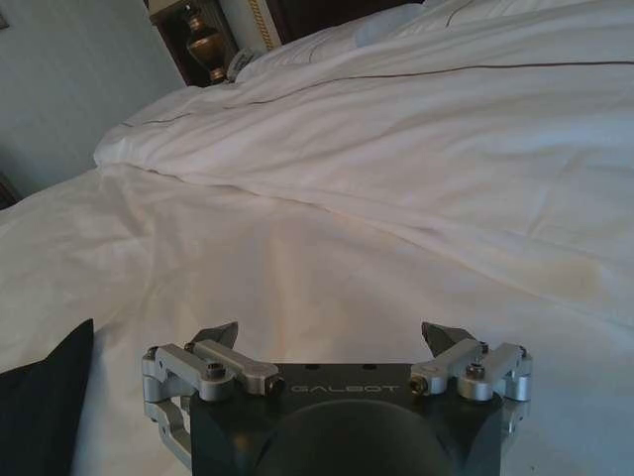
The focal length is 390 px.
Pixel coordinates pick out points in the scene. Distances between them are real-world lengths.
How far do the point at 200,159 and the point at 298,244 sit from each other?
0.333 meters

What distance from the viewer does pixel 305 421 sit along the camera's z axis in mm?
99

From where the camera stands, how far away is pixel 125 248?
54.9 cm

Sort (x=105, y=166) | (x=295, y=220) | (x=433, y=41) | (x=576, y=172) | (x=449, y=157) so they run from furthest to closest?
(x=105, y=166) → (x=433, y=41) → (x=295, y=220) → (x=449, y=157) → (x=576, y=172)

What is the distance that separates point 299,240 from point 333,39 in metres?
1.136

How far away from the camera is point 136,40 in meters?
3.064

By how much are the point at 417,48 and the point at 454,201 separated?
32.0 centimetres

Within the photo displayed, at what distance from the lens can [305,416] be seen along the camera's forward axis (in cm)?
10.1

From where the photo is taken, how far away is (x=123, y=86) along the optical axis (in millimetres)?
3088

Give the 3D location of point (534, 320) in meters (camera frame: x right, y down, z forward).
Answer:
(0.128, 0.046, 0.222)

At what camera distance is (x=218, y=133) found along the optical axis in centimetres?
60.4

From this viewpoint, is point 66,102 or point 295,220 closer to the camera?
point 295,220

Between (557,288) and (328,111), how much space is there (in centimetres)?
30.6

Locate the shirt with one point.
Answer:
[41,412]

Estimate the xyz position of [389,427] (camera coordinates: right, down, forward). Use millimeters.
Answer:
(19, 46, 96)

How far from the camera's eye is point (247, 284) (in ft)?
1.141

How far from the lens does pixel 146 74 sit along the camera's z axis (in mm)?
3160

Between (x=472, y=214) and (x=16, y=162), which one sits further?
(x=16, y=162)
